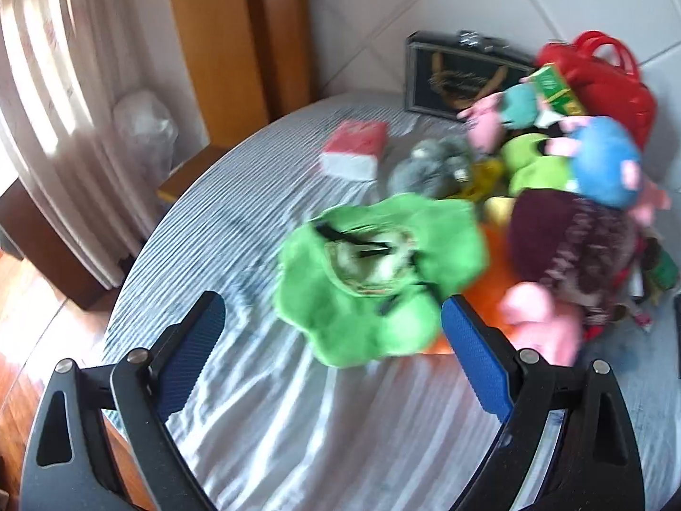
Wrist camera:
Q: the red-and-white packet, width
Roughly is fine.
A: ~93 millimeters
Q: What's the 3D distance the striped table cloth at pixel (256, 226) to the dark tin at pixel (460, 77)? Roughly is fine.
A: ~481 millimeters
Q: the dark tin vs the grey plush, which is further away
A: The dark tin
